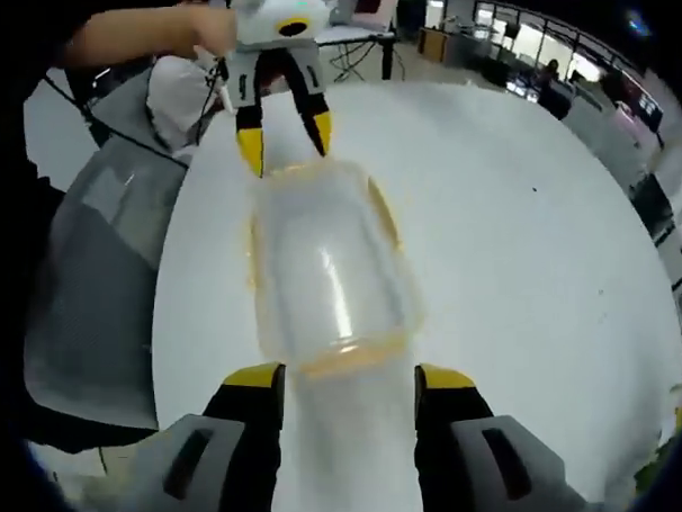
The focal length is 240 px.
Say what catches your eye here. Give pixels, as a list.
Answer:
- grey chair (98, 292)

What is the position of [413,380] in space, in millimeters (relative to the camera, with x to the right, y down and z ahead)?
(63, 108, 180)

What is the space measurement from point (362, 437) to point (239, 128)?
0.28 metres

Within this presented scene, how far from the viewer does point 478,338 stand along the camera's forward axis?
0.19 metres

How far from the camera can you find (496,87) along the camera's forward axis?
8.504 ft

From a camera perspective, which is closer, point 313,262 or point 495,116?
point 313,262

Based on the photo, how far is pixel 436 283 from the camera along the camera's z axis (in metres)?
0.23

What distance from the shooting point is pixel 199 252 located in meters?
0.27

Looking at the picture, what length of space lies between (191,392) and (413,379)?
218mm

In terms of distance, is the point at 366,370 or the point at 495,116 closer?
the point at 366,370

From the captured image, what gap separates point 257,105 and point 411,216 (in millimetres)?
206

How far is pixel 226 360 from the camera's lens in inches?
7.77

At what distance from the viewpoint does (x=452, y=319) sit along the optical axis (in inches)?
8.09

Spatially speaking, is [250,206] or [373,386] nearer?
[373,386]

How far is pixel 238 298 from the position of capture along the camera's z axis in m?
0.23

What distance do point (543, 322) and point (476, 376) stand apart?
110mm

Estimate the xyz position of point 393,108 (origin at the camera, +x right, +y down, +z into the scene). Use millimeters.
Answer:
(110, -314, 431)

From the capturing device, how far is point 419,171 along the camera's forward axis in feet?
1.03
